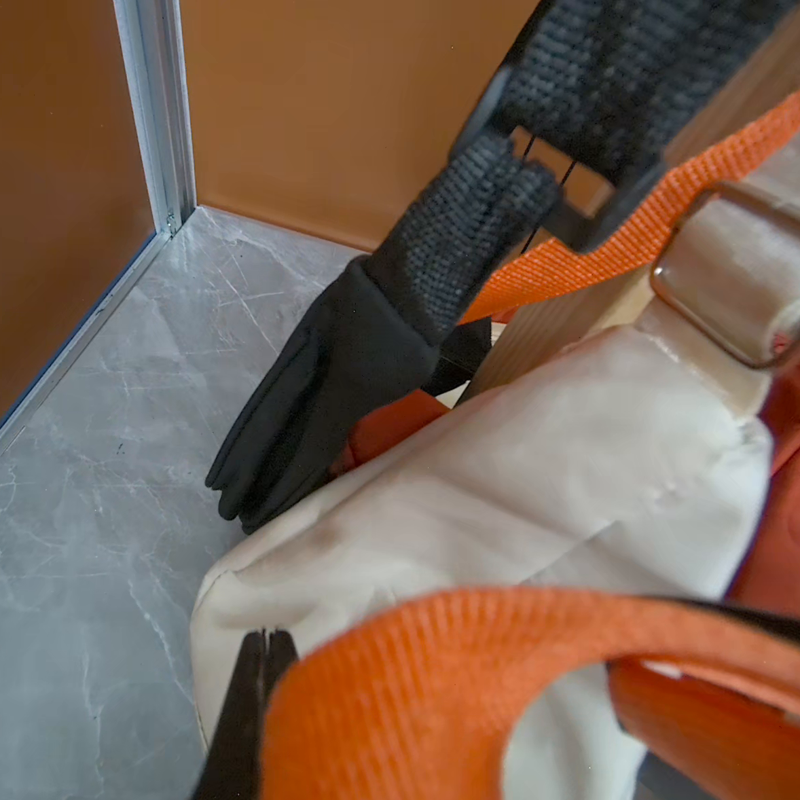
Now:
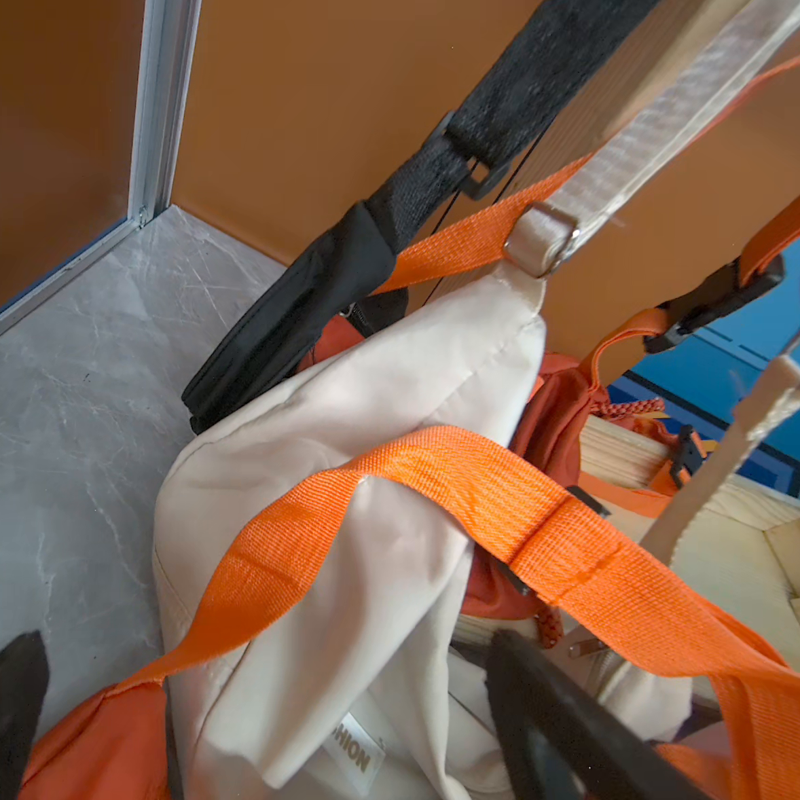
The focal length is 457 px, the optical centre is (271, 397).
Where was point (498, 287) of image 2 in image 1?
[653, 362]
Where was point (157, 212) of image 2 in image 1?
[184, 218]
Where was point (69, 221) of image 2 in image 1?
[88, 262]
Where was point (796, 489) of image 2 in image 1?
out of view
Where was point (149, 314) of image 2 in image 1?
[182, 352]
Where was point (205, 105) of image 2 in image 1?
[208, 81]
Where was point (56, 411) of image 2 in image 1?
[91, 499]
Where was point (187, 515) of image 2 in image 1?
[220, 665]
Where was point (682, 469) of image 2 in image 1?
out of view
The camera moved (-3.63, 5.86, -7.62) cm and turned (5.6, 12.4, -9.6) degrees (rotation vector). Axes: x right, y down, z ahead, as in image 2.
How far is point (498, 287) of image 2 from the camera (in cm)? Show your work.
In image 1: (653, 362)
Lens distortion: small
Corrected for the turn = (653, 362) rotated by (-5.6, -12.4, 9.6) degrees = (507, 457)
Parallax in y = 457 - 287 = 170 px
Pixels from centre = 457 - 397 = 60 px
Depth = (focal length × move down - pixels from centre × move ahead) / parallax = (457 × 5.86 - 60 × (-7.62)) / 170 = (2678.02 - (-457.2)) / 170 = 3135.22 / 170 = 18.4 cm
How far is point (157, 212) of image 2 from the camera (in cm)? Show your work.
In image 1: (184, 218)
Lens distortion: small, but non-square pixels can throw off triangulation
Estimated depth ≈ 60.7 cm
